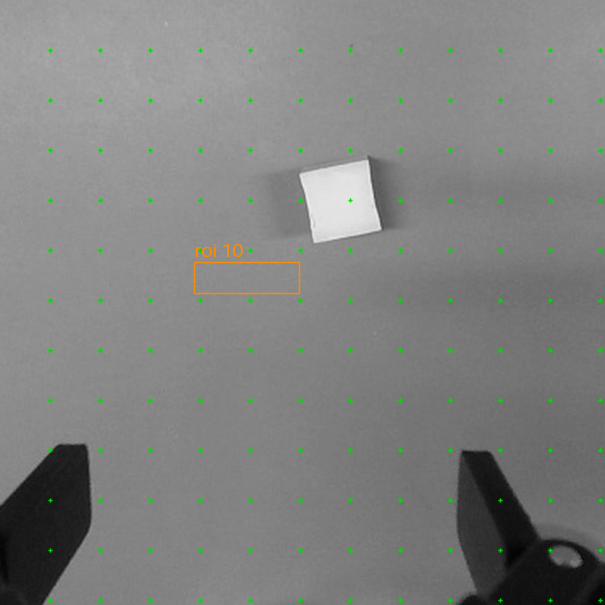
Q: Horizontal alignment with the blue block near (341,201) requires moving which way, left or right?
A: right
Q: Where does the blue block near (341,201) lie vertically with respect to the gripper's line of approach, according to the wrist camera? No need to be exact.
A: up 3in
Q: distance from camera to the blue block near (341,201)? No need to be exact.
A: 21in
